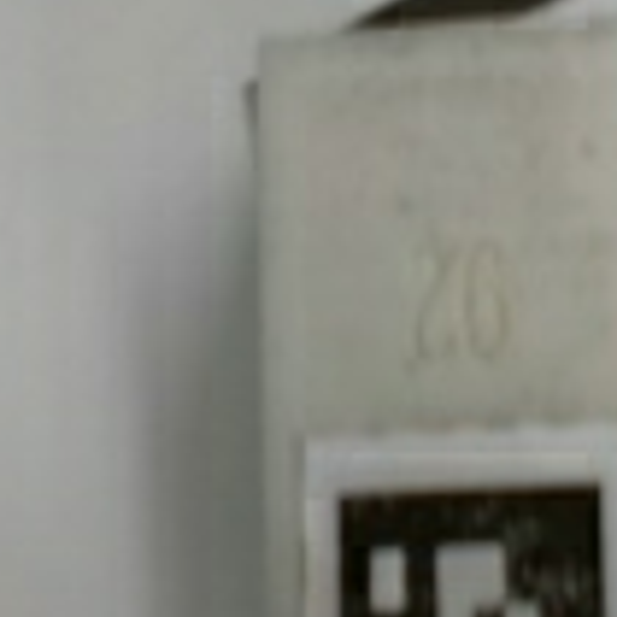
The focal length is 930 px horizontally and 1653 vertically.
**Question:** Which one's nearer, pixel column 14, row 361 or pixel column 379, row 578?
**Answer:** pixel column 379, row 578

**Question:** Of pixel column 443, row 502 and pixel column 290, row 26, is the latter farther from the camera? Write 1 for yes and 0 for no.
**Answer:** 1

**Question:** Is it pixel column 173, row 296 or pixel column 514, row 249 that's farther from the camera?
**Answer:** pixel column 173, row 296

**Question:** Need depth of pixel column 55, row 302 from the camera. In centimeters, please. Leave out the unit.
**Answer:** 10.5

